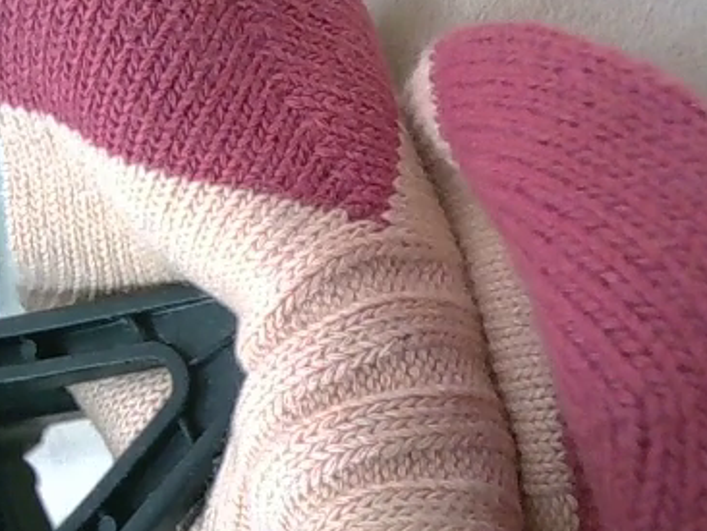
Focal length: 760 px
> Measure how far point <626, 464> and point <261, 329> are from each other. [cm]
3.9 cm
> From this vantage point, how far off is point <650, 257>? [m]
0.064 m
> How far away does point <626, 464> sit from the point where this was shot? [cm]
6.4 cm
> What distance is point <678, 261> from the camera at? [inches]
2.5 in
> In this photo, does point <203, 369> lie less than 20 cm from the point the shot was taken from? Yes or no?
yes
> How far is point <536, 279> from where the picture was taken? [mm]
73 mm
